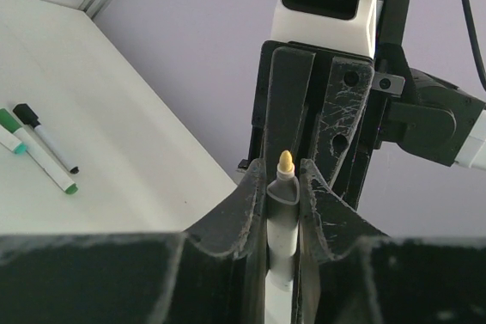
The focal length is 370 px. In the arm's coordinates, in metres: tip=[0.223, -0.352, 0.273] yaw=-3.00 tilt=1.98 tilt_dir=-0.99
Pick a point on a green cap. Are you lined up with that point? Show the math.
Green cap: pixel (2, 115)
Spot straight below the gripper: below the picture
Error right in the picture: about -0.194 m
Error up in the picture: about 0.247 m
Picture right, in the arm's axes = (cos(yaw), sin(yaw)) = (cos(-3.00), sin(-3.00)) = (-0.990, -0.141)
Picture up, in the arm's axes = (-sin(yaw), cos(yaw)) = (0.141, -0.990)
Move = error right * picture right + error up * picture up = -0.194 * (-0.990, -0.141) + 0.247 * (0.141, -0.990) = (0.227, -0.217) m
New position = tip + move = (0.223, -0.352) + (0.227, -0.217) = (0.450, -0.569) m
Length of the move = sqrt(0.227^2 + (-0.217)^2) = 0.314 m
Lined up (within 0.02 m)? 0.314 >= 0.02, so no
